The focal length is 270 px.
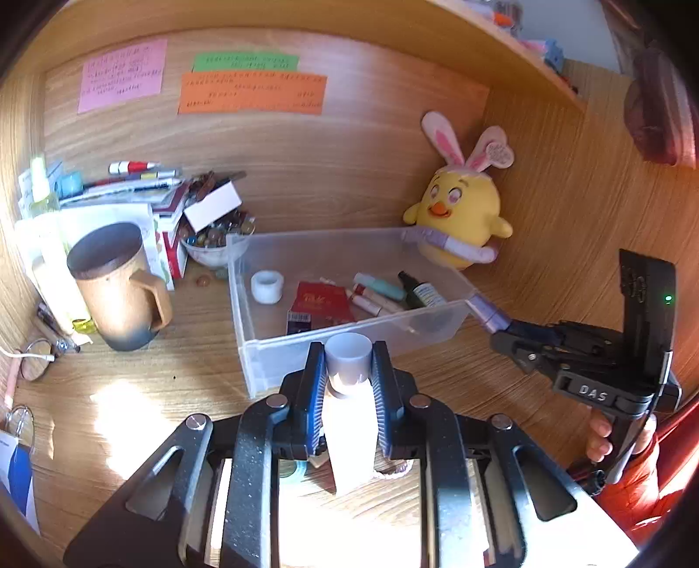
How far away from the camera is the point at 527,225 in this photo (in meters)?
0.38

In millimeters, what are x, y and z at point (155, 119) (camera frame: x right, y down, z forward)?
(-268, -224, 244)

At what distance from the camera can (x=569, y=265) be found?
310mm

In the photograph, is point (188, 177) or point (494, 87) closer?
point (188, 177)

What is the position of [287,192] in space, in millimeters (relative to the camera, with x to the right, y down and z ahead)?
(-98, -143, 400)

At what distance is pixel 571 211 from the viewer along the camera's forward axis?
0.29 m

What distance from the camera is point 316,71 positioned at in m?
0.29

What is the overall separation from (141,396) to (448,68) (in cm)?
62.8

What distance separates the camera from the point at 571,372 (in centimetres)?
11.7

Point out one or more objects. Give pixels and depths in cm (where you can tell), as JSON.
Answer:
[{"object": "grey cap", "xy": [347, 355], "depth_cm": 10.7}, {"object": "red packet", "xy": [322, 299], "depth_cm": 27.5}, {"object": "small dropper bottle", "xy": [421, 293], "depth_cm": 32.1}, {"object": "yellow plush chick", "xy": [459, 218], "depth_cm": 38.0}, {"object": "brown mug", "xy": [115, 288]}, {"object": "white roll", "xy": [267, 286], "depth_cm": 29.8}]

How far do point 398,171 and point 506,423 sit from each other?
0.46m

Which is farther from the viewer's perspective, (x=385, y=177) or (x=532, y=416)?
(x=385, y=177)

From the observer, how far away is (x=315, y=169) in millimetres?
393

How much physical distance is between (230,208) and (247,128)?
0.12 meters

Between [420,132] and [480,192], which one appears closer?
[480,192]

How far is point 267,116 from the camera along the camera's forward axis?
314 millimetres

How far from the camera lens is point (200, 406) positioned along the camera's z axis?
19.5 cm

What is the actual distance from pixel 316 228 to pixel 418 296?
8.91 inches
